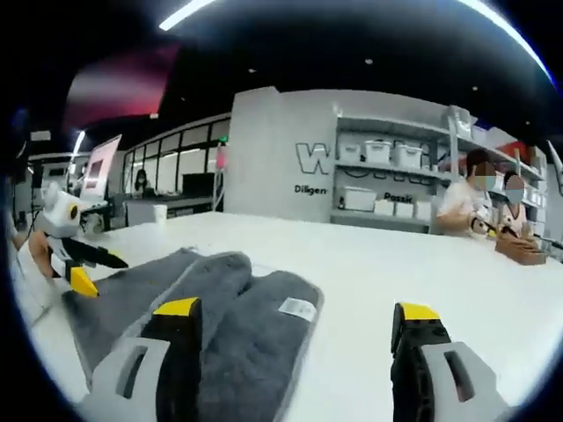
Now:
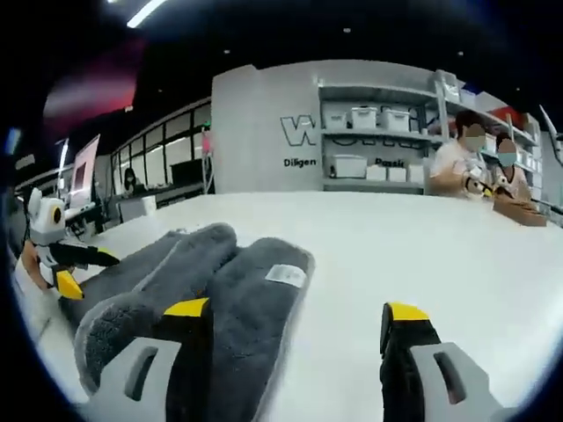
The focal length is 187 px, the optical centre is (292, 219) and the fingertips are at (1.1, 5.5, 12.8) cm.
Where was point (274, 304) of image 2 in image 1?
[288, 335]
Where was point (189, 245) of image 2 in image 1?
[205, 268]
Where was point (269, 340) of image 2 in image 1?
[283, 367]
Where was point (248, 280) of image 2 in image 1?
[263, 311]
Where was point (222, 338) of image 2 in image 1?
[239, 362]
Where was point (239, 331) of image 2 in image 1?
[255, 357]
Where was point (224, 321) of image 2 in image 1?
[241, 346]
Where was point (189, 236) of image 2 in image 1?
[204, 258]
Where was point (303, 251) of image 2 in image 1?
[314, 287]
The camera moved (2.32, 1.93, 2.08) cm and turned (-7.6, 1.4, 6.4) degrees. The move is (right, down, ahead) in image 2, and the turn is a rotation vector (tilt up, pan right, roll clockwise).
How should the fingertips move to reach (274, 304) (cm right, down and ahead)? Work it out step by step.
In image 1: (288, 335)
Lens distortion: too large to triangulate
Estimated depth ~ 18.4 cm
Right of the camera ~ -1.9 cm
Down from the camera ~ 9.2 cm
Offset = (right, down, depth) - fingertips = (-1.9, 9.2, 18.4) - (1.1, 5.5, 12.8) = (-3.0, 3.7, 5.6) cm
Would closing now pinch that exact spot? no
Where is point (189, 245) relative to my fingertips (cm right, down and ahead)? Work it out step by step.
In image 1: (205, 268)
Lens distortion: too large to triangulate
Estimated depth ~ 28.7 cm
Right of the camera ~ -17.9 cm
Down from the camera ~ 4.6 cm
Offset = (right, down, depth) - fingertips = (-17.9, 4.6, 28.7) - (1.1, 5.5, 12.8) = (-19.0, -0.9, 15.9) cm
Would closing now pinch that exact spot? no
